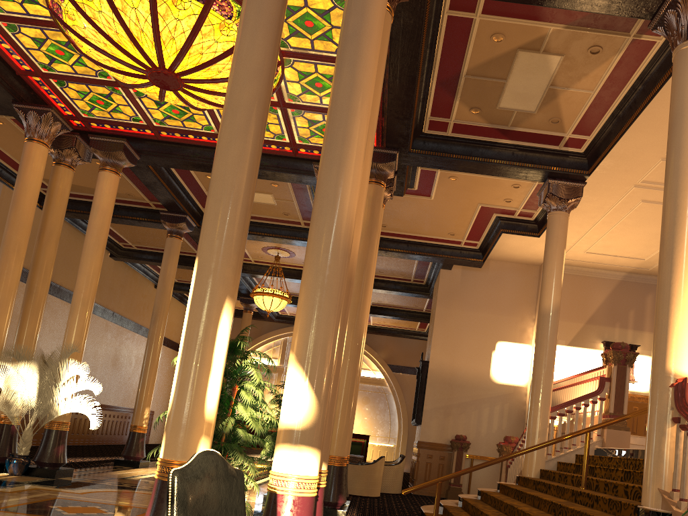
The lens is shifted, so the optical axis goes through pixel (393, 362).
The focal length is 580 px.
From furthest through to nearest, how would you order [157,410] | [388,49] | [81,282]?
[157,410], [81,282], [388,49]

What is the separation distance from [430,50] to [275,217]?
24.3 ft

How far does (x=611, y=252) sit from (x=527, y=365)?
3433 millimetres

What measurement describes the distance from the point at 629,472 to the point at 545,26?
5271 mm

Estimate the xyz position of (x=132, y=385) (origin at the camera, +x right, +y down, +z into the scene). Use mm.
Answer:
(-9382, 848, 21324)

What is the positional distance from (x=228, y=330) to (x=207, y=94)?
17.1ft

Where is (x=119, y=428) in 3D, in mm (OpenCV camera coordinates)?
(-9541, 2366, 20655)

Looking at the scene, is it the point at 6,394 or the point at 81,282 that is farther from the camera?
the point at 81,282

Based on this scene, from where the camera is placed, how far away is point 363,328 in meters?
9.27

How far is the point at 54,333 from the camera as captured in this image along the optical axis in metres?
15.9

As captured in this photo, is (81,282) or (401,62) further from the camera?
(81,282)

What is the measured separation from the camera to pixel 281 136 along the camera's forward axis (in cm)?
1008

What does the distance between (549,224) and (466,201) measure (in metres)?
2.42

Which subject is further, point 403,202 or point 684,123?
point 403,202

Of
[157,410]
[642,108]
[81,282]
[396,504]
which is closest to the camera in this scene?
[642,108]

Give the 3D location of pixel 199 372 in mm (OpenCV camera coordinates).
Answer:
(-1388, 77, 4267)

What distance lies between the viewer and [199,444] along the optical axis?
425 cm

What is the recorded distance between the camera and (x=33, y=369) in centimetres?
937

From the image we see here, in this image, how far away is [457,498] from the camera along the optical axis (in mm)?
14301

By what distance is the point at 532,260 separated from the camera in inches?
600

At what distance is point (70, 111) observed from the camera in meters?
10.1

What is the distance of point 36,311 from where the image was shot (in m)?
10.0

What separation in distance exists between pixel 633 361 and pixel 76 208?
43.9ft
